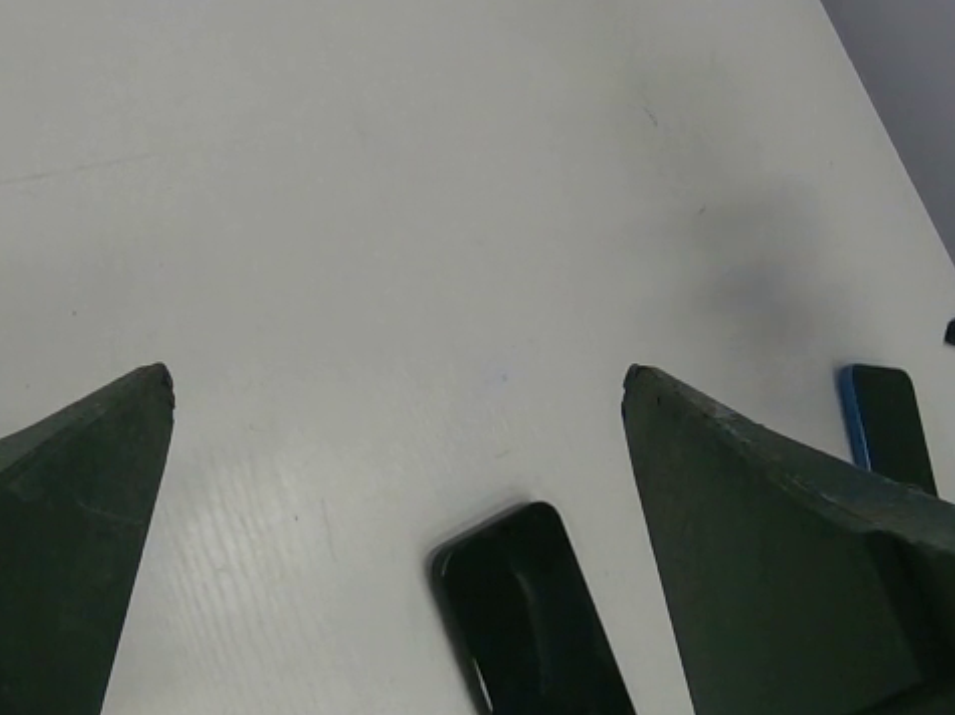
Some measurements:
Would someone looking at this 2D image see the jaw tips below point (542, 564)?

no

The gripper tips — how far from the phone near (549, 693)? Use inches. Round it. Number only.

10

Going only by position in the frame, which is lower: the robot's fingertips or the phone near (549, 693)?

the phone near (549, 693)

